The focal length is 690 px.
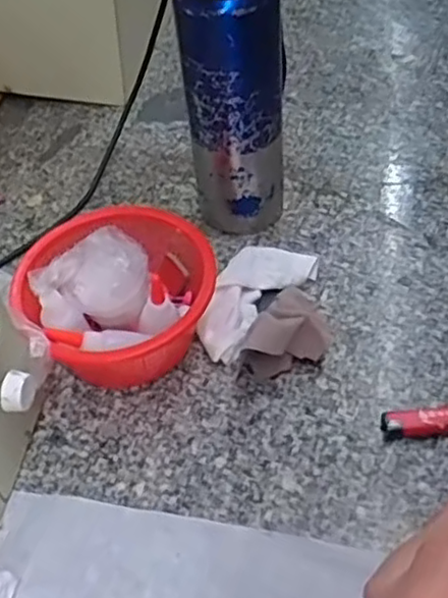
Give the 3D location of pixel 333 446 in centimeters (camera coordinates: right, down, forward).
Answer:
(7.6, 10.2, 49.5)

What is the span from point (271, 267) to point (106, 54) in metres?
0.332

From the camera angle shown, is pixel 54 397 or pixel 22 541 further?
pixel 54 397

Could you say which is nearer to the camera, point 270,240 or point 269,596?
point 269,596

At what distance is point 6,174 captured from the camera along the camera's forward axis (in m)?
0.718

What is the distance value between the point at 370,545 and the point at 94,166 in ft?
1.498

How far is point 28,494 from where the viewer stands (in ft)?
1.606

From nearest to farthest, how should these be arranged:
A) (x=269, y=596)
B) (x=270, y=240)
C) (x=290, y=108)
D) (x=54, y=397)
(x=269, y=596)
(x=54, y=397)
(x=270, y=240)
(x=290, y=108)

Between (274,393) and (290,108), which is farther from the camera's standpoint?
(290,108)

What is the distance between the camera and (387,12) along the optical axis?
0.870m

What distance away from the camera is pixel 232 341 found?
539mm

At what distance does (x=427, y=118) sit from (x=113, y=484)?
48.7cm

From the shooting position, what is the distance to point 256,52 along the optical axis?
0.502 metres

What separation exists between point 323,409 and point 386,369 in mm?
59

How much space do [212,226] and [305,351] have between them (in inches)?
6.94

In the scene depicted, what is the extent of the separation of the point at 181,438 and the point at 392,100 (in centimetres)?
45.2

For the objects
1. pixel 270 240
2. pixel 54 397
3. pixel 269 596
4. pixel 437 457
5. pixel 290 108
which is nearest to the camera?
pixel 269 596

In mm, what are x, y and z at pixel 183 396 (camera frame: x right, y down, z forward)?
(-30, 73, 530)

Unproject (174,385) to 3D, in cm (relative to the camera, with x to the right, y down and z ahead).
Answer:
(-3.8, 6.6, 53.7)

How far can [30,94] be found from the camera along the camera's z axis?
2.624 feet

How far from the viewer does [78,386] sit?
0.542 m

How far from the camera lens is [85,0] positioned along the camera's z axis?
696mm

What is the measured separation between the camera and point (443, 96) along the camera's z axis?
0.739 m
